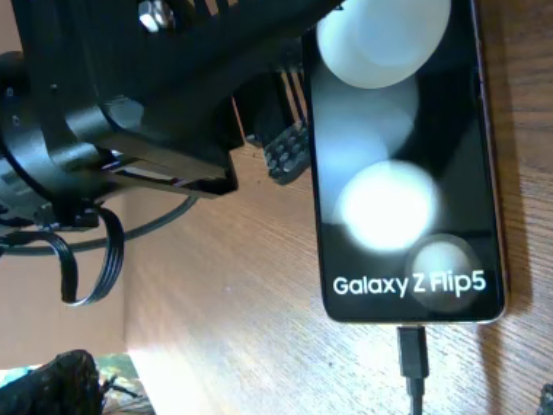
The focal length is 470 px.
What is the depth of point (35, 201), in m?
0.158
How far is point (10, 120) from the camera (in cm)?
14.8
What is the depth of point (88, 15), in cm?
10.4
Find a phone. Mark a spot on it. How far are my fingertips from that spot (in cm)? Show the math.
Where the fingertips would meet: at (328, 378), depth: about 9.5 cm
Phone: at (406, 197), depth: about 17.2 cm
Ahead = object depth - fingertip depth = 17.2 - 9.5 = 7.7 cm
Right of the fingertips: about 2.8 cm
Down from the fingertips: about -3.8 cm
Total distance = sqrt(ahead^2 + right^2 + down^2) = sqrt(7.7^2 + 2.8^2 + (-3.8)^2) = 9.0 cm
